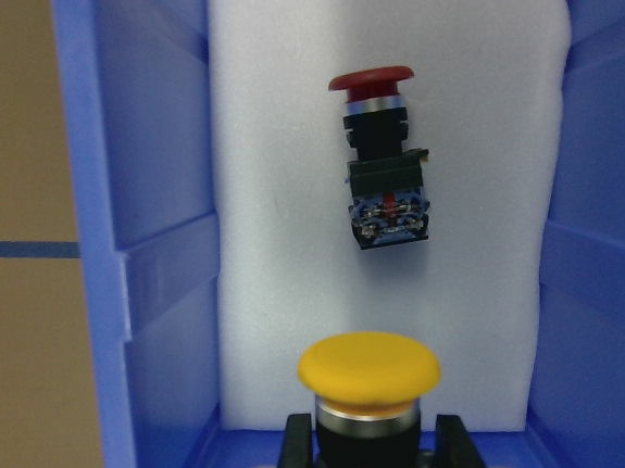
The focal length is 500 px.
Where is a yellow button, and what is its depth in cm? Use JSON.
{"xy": [366, 368], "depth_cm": 13.5}
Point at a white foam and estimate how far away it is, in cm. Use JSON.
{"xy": [455, 290], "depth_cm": 26.8}
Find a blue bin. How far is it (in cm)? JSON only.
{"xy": [608, 393], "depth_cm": 20.6}
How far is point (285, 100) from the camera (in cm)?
25.0
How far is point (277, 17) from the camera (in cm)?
24.1
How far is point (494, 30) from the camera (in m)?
0.24
